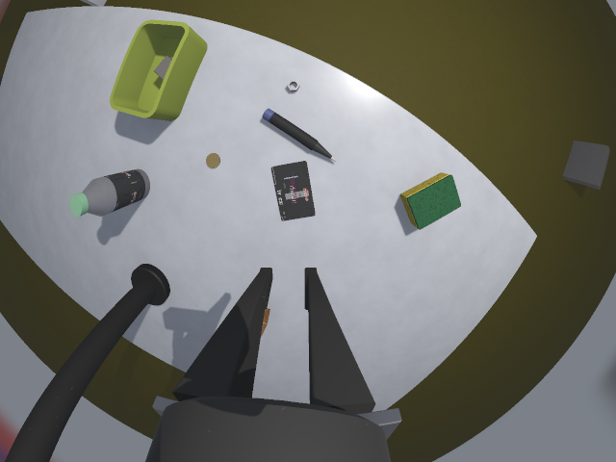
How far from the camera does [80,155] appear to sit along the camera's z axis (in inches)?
12.73

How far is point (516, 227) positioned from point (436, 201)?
0.852ft

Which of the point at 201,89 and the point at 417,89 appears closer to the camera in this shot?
the point at 201,89

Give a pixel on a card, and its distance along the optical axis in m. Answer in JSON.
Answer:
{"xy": [294, 191], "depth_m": 0.360}

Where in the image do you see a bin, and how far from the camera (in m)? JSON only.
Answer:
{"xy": [144, 60], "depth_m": 0.256}

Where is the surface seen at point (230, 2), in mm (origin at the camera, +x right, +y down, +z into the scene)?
(-359, -1060, 721)

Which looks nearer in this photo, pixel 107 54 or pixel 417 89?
pixel 107 54

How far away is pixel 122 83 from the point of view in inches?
9.45

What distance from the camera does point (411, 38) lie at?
0.789 m

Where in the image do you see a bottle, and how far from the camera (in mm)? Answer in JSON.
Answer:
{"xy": [111, 193], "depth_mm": 254}

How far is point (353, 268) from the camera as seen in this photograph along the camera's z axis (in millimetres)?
405

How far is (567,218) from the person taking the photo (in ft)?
3.538

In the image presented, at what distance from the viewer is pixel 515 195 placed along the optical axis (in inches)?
40.73

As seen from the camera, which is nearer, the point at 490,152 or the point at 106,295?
the point at 106,295

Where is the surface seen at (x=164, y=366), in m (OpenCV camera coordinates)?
(-1.131, 1.063, 1.458)

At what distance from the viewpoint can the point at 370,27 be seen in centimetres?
78.1

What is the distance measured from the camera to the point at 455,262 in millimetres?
406

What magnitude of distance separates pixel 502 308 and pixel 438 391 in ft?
3.123

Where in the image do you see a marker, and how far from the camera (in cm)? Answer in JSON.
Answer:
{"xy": [295, 133], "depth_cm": 31.6}

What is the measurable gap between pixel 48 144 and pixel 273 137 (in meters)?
0.570

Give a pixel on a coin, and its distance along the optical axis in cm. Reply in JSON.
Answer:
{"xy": [213, 160], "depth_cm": 34.1}

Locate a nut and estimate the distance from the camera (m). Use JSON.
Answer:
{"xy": [292, 82], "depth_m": 0.301}

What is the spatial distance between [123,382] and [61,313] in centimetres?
94.8
